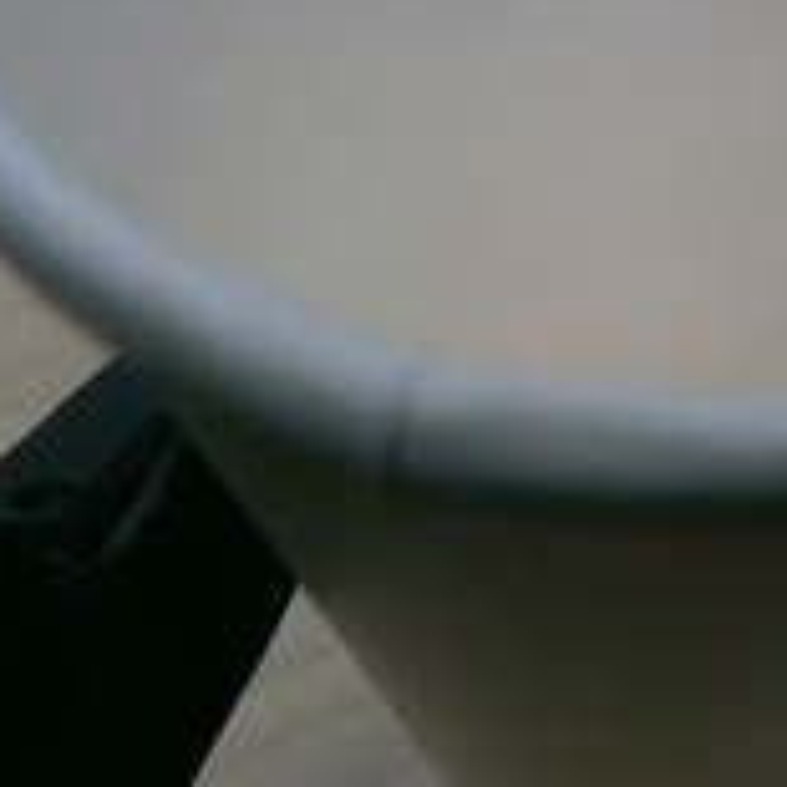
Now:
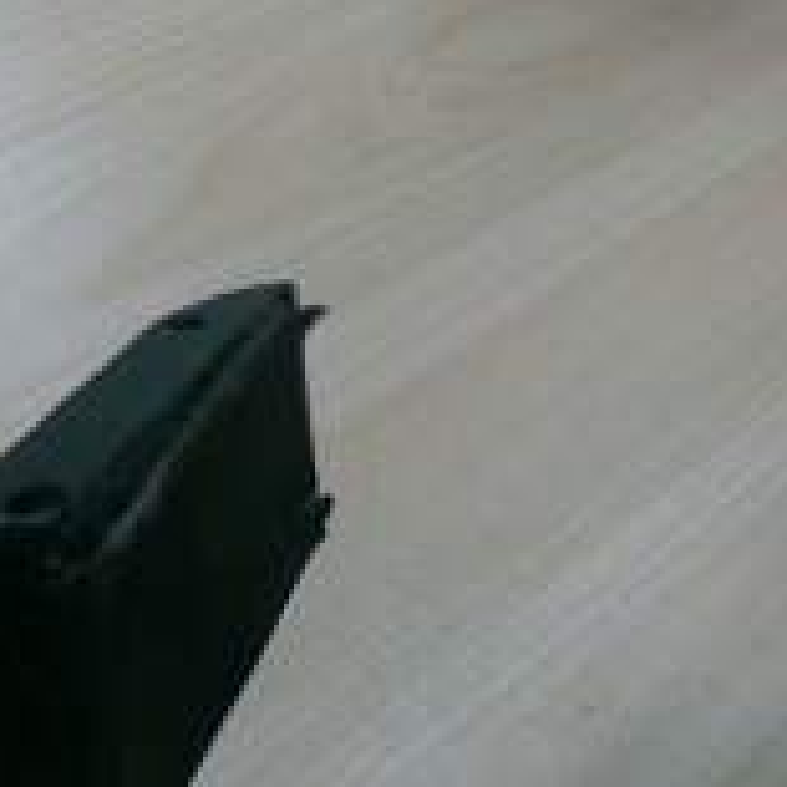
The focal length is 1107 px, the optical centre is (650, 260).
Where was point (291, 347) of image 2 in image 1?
on the gripper
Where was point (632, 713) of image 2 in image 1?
out of view
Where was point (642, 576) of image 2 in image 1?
out of view
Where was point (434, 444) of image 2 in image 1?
out of view
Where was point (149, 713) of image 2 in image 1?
on the gripper
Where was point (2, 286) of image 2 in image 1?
out of view
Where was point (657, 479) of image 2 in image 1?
out of view
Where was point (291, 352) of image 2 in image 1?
on the gripper
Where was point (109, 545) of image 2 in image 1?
on the gripper
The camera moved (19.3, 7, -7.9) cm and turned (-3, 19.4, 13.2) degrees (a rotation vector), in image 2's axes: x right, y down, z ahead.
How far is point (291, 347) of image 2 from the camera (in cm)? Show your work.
Match in image 1: it moves with the camera, so can't triangulate
Depth: about 9.0 cm
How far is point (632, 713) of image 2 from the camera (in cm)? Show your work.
Match in image 1: out of view, so can't triangulate
Depth: about 14.3 cm
